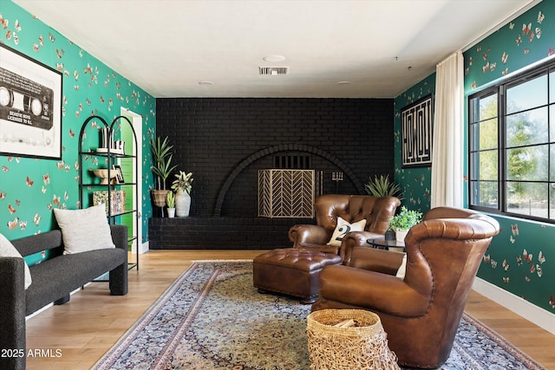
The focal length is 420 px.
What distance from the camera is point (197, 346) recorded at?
2.83 m

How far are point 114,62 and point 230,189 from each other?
9.91 ft

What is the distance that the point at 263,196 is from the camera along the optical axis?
7254 mm

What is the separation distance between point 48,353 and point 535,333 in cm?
343

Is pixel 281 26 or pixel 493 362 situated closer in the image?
pixel 493 362

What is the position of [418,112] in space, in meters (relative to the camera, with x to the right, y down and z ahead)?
(2.06, -1.07, 6.19)

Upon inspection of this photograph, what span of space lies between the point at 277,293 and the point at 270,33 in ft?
8.20

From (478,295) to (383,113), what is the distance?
13.1 feet

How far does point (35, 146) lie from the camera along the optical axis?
3.69 m

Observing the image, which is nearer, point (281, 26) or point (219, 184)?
point (281, 26)

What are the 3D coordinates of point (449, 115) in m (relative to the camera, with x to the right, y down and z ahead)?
(1.90, -0.76, 4.66)

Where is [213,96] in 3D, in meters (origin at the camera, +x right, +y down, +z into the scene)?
(-1.10, -1.52, 7.28)

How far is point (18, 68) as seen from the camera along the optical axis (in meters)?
3.43

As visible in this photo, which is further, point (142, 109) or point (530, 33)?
point (142, 109)

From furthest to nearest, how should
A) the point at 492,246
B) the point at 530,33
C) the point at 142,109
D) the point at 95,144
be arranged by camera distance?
the point at 142,109 → the point at 95,144 → the point at 492,246 → the point at 530,33

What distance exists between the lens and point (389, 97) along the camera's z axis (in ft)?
24.1

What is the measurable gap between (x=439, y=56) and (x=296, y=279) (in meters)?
3.07

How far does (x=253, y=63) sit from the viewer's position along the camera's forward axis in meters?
5.14

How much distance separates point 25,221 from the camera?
3.53 metres

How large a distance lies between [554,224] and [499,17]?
184 centimetres

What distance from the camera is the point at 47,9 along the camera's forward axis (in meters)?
3.50

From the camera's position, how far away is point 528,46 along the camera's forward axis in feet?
11.4

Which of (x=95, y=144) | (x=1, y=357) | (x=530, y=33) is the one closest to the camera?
(x=1, y=357)
